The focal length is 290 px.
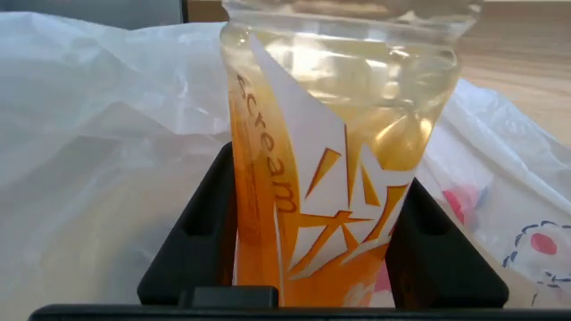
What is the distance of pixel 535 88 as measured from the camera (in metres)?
0.301

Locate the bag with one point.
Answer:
(98, 160)

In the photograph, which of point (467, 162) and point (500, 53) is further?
point (500, 53)

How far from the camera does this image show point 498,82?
30.9 cm

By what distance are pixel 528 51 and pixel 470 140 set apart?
214mm

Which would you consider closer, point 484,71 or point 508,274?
point 508,274

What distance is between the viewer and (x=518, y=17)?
0.275 meters

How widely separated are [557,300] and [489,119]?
9.0 centimetres

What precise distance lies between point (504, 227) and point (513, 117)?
60 mm

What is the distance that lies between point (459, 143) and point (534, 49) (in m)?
0.218

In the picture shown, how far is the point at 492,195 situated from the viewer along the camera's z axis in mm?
162

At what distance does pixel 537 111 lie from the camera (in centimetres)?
31.1

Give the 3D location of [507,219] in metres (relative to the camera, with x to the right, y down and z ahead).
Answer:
(0.121, 0.032, 0.157)

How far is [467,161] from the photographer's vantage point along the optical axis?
163 millimetres

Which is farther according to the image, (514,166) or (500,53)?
(500,53)

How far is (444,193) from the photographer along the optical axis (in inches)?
6.99

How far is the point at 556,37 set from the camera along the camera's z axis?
27.5cm

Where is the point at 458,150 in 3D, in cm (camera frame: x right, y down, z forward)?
(9.8, -0.6, 16.3)

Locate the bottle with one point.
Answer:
[335,169]
